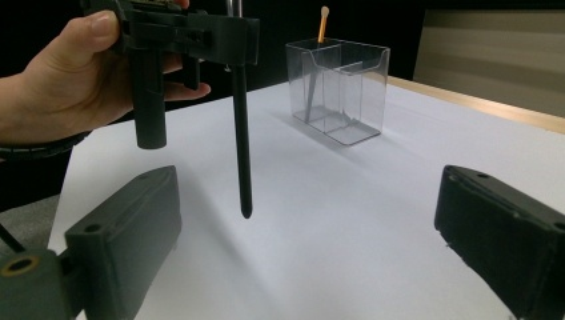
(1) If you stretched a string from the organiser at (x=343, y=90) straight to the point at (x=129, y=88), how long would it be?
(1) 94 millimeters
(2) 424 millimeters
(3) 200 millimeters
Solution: 3
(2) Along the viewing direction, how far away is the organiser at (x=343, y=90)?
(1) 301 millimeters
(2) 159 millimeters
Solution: 1
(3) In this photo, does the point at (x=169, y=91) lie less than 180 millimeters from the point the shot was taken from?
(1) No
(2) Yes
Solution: 1
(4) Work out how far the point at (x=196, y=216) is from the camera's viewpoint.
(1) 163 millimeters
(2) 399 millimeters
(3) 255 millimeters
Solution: 3
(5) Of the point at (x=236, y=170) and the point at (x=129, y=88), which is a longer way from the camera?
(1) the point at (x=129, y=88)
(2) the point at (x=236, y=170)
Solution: 2
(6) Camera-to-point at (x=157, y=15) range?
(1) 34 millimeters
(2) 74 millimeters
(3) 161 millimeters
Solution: 3
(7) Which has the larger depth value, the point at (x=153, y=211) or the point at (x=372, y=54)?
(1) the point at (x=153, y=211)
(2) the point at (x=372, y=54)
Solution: 2
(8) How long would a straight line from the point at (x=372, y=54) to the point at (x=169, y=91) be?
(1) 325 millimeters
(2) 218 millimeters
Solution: 2
